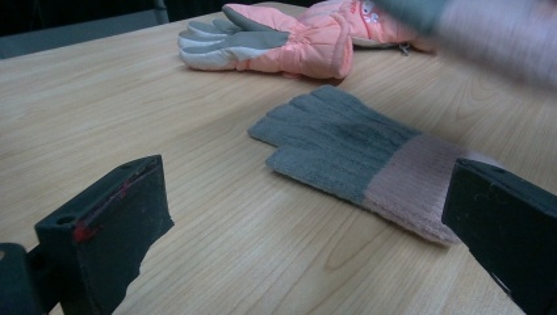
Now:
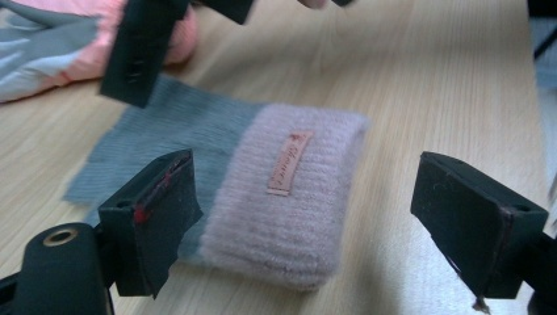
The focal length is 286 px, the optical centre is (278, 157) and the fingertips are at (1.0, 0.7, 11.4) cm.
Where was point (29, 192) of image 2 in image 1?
[211, 125]
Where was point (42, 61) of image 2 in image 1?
[240, 48]
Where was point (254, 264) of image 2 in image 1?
[399, 219]
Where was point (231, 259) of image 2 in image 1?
[383, 210]
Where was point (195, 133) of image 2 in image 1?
[356, 128]
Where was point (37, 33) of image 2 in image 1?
[239, 32]
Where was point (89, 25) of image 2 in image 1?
[281, 36]
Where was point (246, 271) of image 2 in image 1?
[396, 221]
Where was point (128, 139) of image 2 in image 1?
[298, 113]
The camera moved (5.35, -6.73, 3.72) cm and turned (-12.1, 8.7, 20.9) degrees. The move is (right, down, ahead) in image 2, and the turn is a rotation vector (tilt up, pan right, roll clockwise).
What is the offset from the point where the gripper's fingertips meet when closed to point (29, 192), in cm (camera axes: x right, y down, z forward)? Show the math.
In image 1: (211, 125)
Lens distortion: small
With the camera's turn undone = (211, 125) rotated by (12.1, -8.7, -20.9) degrees = (141, 97)
Disparity in x = 141 - 29 = 112 px
Pixels from centre = 141 - 278 = -137 px
Depth = (focal length · move right - pixels from centre · move ahead) / disparity = (286 · 5.35 - (-137) · 3.72) / 112 = (1530.1 - (-509.64)) / 112 = 2039.74 / 112 = 18.2 cm
Right of the camera ≈ -16.0 cm
Down from the camera ≈ 2.2 cm
From the fingertips = (right, down, depth) - fingertips = (-16.0, 2.2, 18.2) - (1.0, 0.7, 11.4) = (-17.0, 1.5, 6.8) cm
Between the fingers? no
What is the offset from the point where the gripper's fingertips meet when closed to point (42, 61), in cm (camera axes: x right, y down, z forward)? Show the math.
In image 1: (240, 48)
Lens distortion: small
With the camera's turn undone = (240, 48) rotated by (12.1, -8.7, -20.9) degrees = (134, 0)
Disparity in x = 134 - 42 = 92 px
Pixels from centre = 134 - 278 = -144 px
Depth = (focal length · move right - pixels from centre · move ahead) / disparity = (286 · 5.35 - (-144) · 3.72) / 92 = (1530.1 - (-535.68)) / 92 = 2065.78 / 92 = 22.5 cm
Right of the camera ≈ -18.8 cm
Down from the camera ≈ -7.7 cm
From the fingertips = (right, down, depth) - fingertips = (-18.8, -7.7, 22.5) - (1.0, 0.7, 11.4) = (-19.8, -8.4, 11.1) cm
Between the fingers? no
